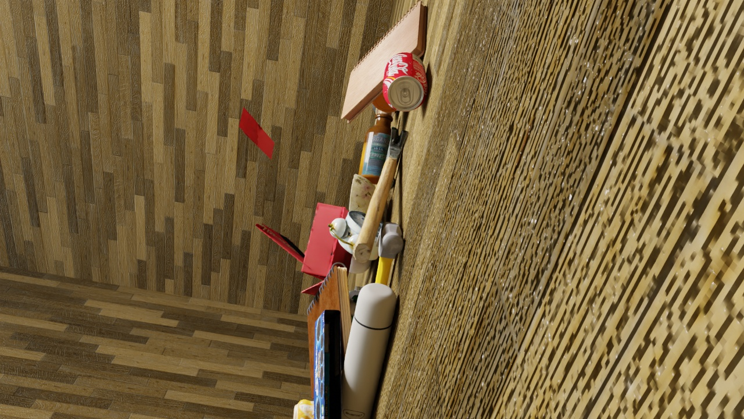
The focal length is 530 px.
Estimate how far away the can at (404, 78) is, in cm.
78.4
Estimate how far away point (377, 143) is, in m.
1.092
